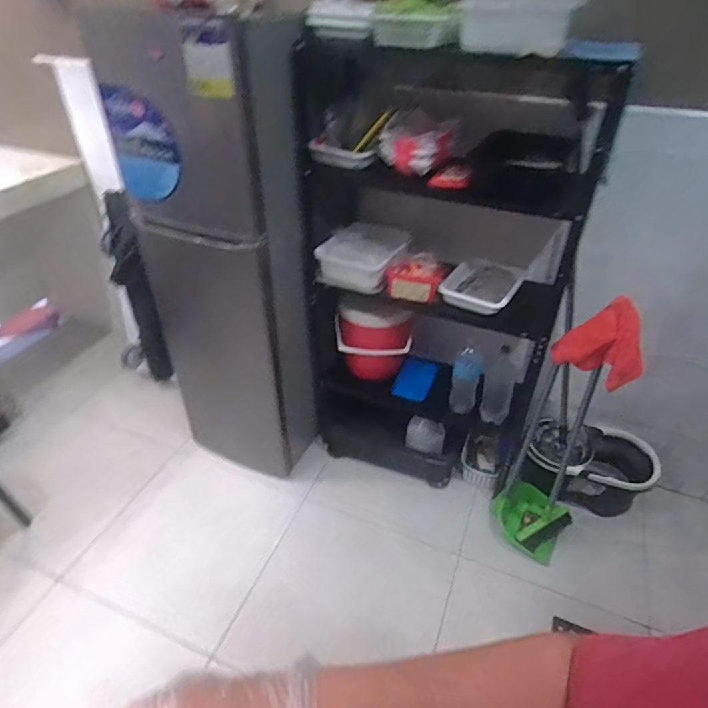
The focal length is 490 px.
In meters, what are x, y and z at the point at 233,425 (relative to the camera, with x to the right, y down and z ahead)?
(-0.473, 0.280, 1.899)

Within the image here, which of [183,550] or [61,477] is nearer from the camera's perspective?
[183,550]

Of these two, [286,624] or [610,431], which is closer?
[286,624]

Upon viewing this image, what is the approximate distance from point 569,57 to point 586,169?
0.383m

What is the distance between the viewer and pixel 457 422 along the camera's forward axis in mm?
1743

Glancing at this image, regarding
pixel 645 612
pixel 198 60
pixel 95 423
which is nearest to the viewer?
pixel 198 60

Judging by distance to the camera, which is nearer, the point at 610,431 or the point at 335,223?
the point at 335,223

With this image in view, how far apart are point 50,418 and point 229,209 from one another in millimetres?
1582

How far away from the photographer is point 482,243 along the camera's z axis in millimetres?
1412

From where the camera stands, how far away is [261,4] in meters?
1.115

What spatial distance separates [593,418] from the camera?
5.814 feet

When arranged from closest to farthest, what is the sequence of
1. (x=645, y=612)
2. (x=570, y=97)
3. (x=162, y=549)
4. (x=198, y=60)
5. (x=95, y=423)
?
(x=198, y=60) → (x=570, y=97) → (x=645, y=612) → (x=162, y=549) → (x=95, y=423)

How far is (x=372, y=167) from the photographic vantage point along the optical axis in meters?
1.367

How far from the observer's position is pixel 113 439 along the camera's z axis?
6.875 ft

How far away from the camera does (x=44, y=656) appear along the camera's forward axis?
1.454 metres

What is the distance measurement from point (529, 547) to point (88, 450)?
1.789m

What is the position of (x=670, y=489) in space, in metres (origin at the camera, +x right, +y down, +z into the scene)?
(1.117, 0.479, 1.717)

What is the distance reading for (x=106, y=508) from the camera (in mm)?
1842

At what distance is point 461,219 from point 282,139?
52.5 cm

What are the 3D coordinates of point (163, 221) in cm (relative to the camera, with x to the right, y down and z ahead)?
(-54.8, -38.3, 140.0)

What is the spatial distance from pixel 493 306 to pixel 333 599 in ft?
3.439

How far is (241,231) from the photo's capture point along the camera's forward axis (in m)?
1.299

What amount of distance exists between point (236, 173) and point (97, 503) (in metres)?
1.396
